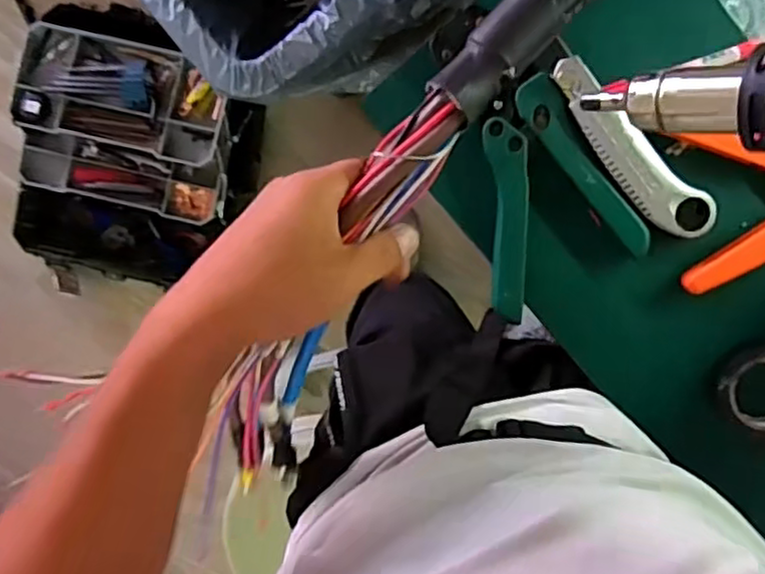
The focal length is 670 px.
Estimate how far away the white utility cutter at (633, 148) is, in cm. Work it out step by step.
Edges: (552, 74), (705, 235)
Real size across the view ~ 15.2 cm
Size in pixels = sqrt((705 - 552)**2 + (235 - 74)**2) = 222 px
Depth = focal length * real size / size in pixels = 670 * 15.2 / 222 = 45.9 cm
